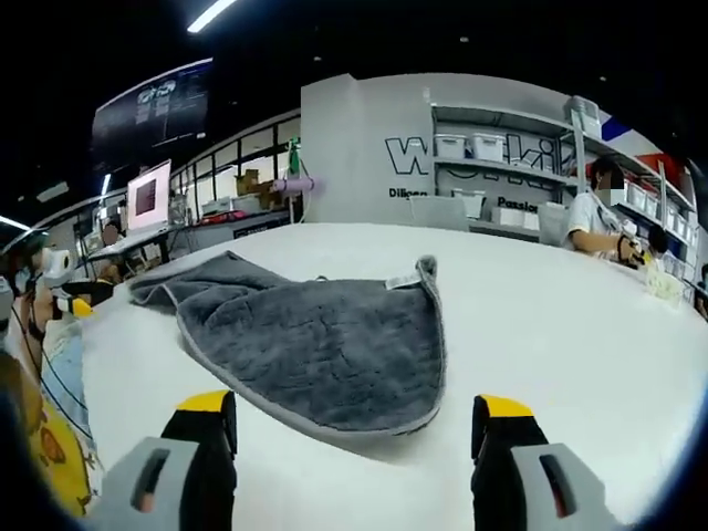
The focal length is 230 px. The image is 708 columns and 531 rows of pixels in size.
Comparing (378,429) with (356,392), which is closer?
(378,429)

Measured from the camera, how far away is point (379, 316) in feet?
0.85

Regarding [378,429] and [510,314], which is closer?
[378,429]

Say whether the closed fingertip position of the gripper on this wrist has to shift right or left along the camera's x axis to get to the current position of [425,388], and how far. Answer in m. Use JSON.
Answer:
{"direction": "right", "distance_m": 0.043}

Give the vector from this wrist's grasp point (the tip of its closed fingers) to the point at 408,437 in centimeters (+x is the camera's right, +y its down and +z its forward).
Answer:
(2.3, 4.5, -0.2)

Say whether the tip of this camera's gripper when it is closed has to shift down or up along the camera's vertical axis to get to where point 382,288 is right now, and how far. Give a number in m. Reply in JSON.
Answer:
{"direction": "up", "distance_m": 0.051}

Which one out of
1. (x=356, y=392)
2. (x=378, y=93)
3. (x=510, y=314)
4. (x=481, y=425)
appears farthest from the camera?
(x=378, y=93)

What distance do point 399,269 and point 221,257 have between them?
44.7cm

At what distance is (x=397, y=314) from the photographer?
26.7cm

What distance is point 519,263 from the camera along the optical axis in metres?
0.48

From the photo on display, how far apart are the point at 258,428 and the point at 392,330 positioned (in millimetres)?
163

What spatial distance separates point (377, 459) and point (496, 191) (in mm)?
3367

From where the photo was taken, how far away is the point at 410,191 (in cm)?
299.7

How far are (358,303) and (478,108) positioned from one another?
8.404ft

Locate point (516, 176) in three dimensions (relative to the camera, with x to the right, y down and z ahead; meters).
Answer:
(2.189, -1.484, 2.363)

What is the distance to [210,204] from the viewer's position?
8.104 feet

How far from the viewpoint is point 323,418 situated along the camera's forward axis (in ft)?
0.46

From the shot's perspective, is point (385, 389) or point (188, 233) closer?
point (385, 389)

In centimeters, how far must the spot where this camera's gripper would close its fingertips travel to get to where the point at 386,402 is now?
4.3

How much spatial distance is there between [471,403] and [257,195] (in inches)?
121.18

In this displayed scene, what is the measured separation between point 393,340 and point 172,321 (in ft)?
1.03

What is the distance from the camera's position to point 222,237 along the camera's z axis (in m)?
2.16

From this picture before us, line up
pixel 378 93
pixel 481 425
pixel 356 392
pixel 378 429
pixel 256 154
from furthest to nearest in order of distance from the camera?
1. pixel 256 154
2. pixel 378 93
3. pixel 356 392
4. pixel 378 429
5. pixel 481 425

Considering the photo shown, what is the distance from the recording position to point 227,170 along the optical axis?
402.6 cm

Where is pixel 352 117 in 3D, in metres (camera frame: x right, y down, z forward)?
(-0.050, -2.467, 2.786)

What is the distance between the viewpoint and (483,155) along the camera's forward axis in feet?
5.86

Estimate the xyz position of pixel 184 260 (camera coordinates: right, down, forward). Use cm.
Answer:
(-58.1, -8.3, 63.0)
